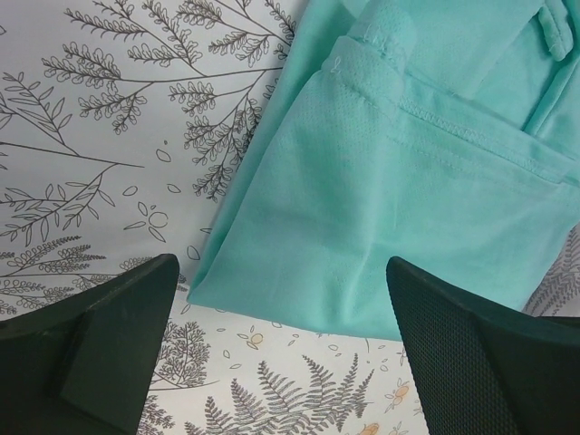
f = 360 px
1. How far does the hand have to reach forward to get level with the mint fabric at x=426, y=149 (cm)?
7.0 centimeters
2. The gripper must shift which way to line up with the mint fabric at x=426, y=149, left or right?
Right
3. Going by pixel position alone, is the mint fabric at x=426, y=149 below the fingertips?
No
